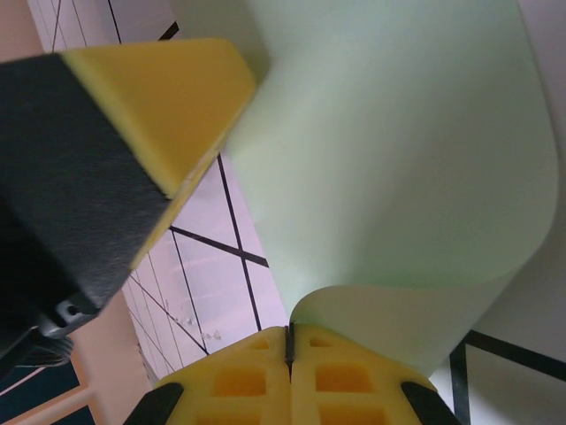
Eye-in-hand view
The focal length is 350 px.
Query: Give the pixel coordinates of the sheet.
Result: (x=398, y=159)
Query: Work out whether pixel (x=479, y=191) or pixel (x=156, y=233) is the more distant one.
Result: pixel (x=156, y=233)
